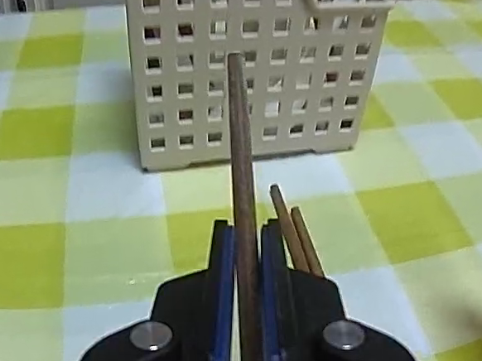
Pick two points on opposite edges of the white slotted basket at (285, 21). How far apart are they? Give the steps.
Actual size ≈ 14.1 cm
Opposite edges: (128, 37), (389, 11)
Apparent size = √((389 - 128)² + (37 - 11)²) = 262 px
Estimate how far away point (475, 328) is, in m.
0.225
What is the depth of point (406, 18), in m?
0.520
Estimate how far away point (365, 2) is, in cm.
29.3
